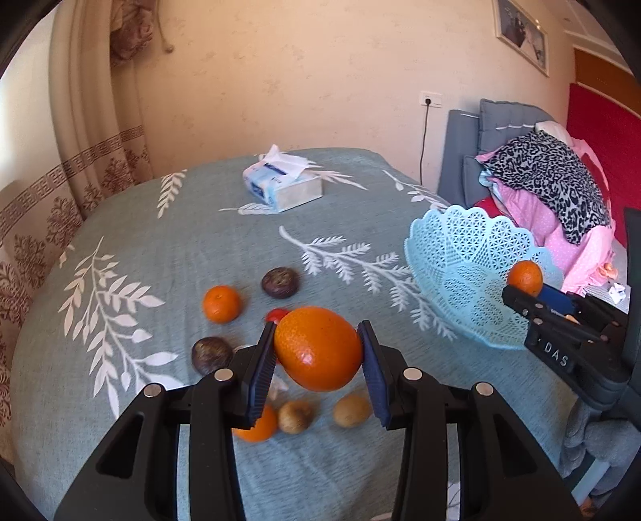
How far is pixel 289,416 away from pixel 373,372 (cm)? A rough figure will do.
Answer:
Approximately 11 cm.
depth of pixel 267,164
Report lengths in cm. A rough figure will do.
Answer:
Estimated at 43 cm.
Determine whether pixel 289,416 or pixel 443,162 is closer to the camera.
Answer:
The nearer one is pixel 289,416.
